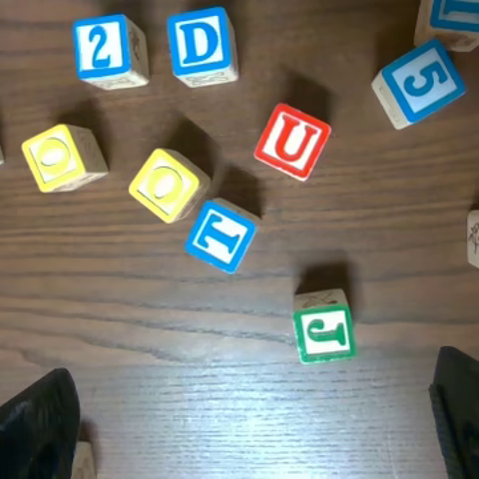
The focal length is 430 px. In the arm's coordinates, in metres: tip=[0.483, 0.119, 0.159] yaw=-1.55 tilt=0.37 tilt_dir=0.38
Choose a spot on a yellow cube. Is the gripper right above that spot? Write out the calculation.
Yellow cube: at (64, 157)
Spot straight below the gripper: (281, 274)
Offset right in the image ≈ -0.117 m
Offset up in the image ≈ 0.066 m
Image right, in the arm's axes = (cos(yaw), sin(yaw)) = (cos(-1.55), sin(-1.55)) = (0.021, -1.000)
Image up, in the arm's axes = (-sin(yaw), cos(yaw)) = (1.000, 0.021)
Move = offset right * image right + offset up * image up = -0.117 * (0.021, -1.000) + 0.066 * (1.000, 0.021) = (0.064, 0.118) m
New position = tip + move = (0.483, 0.119) + (0.064, 0.118) = (0.547, 0.237) m
Length of the move = sqrt(0.064^2 + 0.118^2) = 0.134 m
Lined up (within 0.02 m)? 0.134 >= 0.02, so no
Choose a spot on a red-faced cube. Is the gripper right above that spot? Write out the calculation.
Red-faced cube: at (294, 137)
Spot straight below the gripper: (281, 274)
Offset right in the image ≈ 0.008 m
Offset up in the image ≈ 0.075 m
Image right, in the arm's axes = (cos(yaw), sin(yaw)) = (cos(-1.55), sin(-1.55)) = (0.021, -1.000)
Image up, in the arm's axes = (-sin(yaw), cos(yaw)) = (1.000, 0.021)
Move = offset right * image right + offset up * image up = 0.008 * (0.021, -1.000) + 0.075 * (1.000, 0.021) = (0.075, -0.006) m
New position = tip + move = (0.483, 0.119) + (0.075, -0.006) = (0.558, 0.113) m
Length of the move = sqrt(0.075^2 + (-0.006)^2) = 0.075 m
Lined up (within 0.02 m)? 0.075 >= 0.02, so no
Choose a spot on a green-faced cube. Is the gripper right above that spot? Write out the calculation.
Green-faced cube: at (321, 308)
Spot straight below the gripper: (281, 274)
Offset right in the image ≈ 0.023 m
Offset up in the image ≈ -0.012 m
Image right, in the arm's axes = (cos(yaw), sin(yaw)) = (cos(-1.55), sin(-1.55)) = (0.021, -1.000)
Image up, in the arm's axes = (-sin(yaw), cos(yaw)) = (1.000, 0.021)
Move = offset right * image right + offset up * image up = 0.023 * (0.021, -1.000) + (-0.012) * (1.000, 0.021) = (-0.012, -0.023) m
New position = tip + move = (0.483, 0.119) + (-0.012, -0.023) = (0.471, 0.096) m
Length of the move = sqrt((-0.012)^2 + (-0.023)^2) = 0.026 m
Lined up (within 0.02 m)? 0.026 >= 0.02, so no
